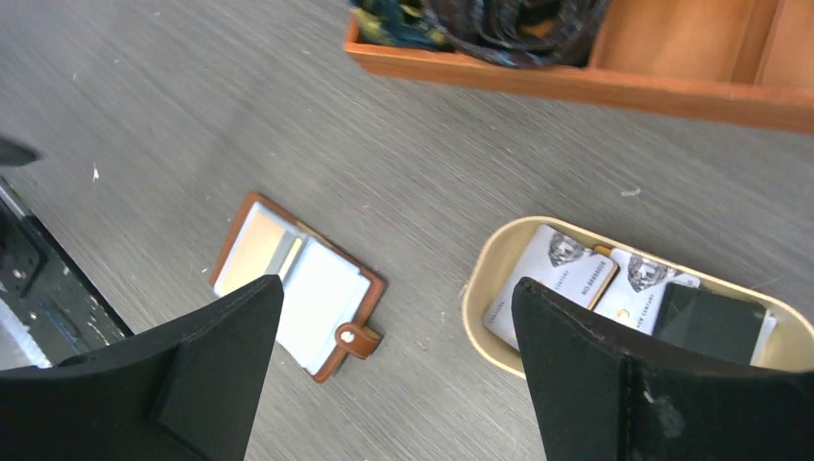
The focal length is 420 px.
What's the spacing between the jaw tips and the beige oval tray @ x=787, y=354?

23.2 cm

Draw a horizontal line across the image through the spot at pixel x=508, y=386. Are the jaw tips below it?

No

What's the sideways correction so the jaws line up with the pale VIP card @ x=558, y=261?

10.9 cm right

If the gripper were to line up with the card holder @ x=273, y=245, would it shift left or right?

Left

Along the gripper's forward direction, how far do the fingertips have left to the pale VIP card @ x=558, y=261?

8.5 cm

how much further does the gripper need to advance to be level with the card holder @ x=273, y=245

14.6 cm

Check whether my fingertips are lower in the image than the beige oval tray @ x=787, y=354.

No

